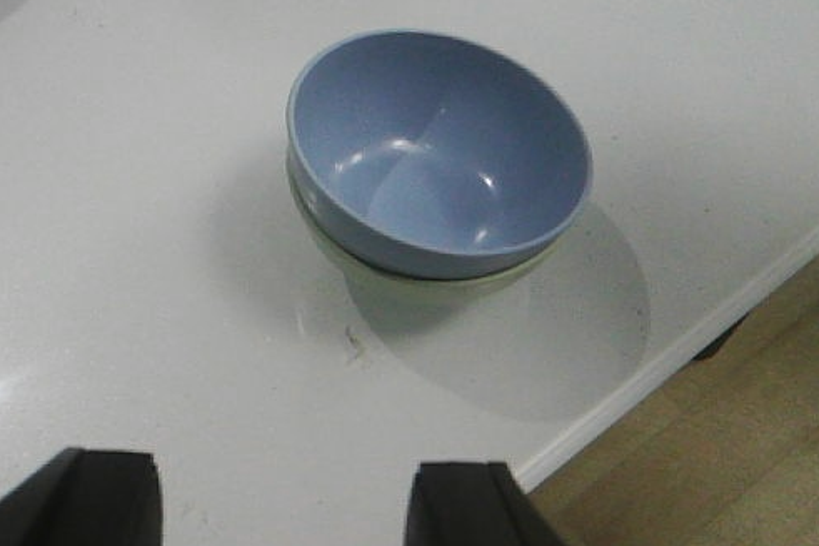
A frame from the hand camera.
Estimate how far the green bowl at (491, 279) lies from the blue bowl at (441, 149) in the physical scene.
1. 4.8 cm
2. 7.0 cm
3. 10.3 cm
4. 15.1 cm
3.
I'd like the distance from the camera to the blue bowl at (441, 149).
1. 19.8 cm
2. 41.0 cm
2.
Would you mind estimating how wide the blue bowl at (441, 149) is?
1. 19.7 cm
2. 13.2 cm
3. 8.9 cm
2.
